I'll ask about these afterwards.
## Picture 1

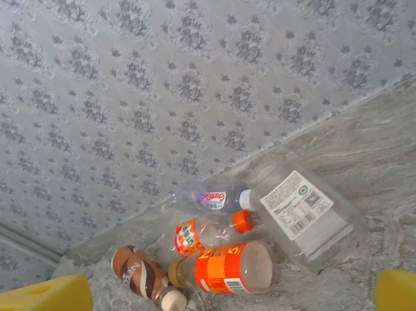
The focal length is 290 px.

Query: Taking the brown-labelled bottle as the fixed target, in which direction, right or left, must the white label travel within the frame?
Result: Left
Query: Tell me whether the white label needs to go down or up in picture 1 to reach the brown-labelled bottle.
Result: Down
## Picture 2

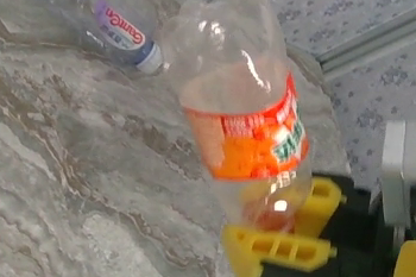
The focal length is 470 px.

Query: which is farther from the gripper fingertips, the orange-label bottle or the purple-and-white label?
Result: The purple-and-white label
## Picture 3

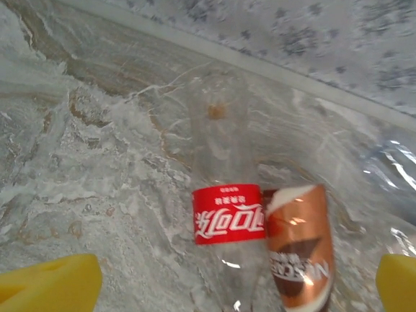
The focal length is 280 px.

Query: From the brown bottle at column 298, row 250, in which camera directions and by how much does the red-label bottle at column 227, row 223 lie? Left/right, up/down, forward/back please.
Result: 5.7 cm left, then 2.3 cm up, then 0.4 cm back
